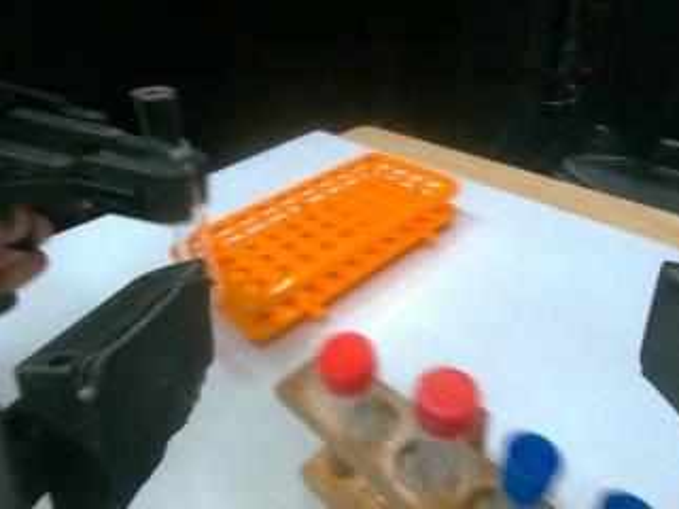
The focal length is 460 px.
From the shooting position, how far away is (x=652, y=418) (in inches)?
10.25

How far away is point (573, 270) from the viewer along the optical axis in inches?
14.84

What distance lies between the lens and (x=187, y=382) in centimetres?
8.2

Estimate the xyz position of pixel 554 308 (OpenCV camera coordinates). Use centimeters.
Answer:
(16.8, 4.2, 34.5)

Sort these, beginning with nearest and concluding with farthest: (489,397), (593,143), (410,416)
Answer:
(410,416)
(489,397)
(593,143)

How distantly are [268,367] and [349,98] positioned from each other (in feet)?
4.747

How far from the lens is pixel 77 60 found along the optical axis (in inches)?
38.39

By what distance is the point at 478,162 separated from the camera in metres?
0.604

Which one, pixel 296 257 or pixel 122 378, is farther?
pixel 296 257

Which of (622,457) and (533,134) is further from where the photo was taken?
(533,134)

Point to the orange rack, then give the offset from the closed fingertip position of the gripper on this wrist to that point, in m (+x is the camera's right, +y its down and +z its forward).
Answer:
[327,240], offset (-0.027, -0.020, 0.264)

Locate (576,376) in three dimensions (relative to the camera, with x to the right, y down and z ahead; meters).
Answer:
(0.157, 0.081, 0.292)

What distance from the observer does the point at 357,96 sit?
5.467ft

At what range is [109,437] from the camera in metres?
0.063

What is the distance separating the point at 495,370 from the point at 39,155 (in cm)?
27.7

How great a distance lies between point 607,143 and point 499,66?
817 mm

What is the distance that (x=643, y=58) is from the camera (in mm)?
1510

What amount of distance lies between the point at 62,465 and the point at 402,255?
0.374 m
